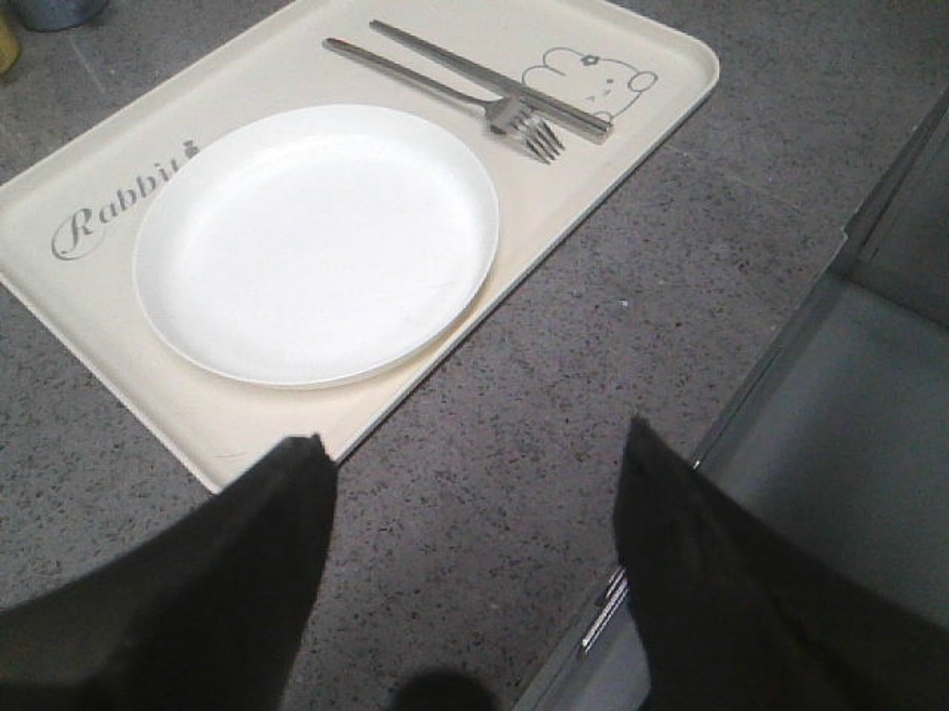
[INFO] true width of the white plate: 18.2cm.
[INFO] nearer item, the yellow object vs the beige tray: The beige tray.
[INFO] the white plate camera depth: 38.4cm.
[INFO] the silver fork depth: 42.4cm.
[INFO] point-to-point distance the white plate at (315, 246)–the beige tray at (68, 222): 14.4cm.
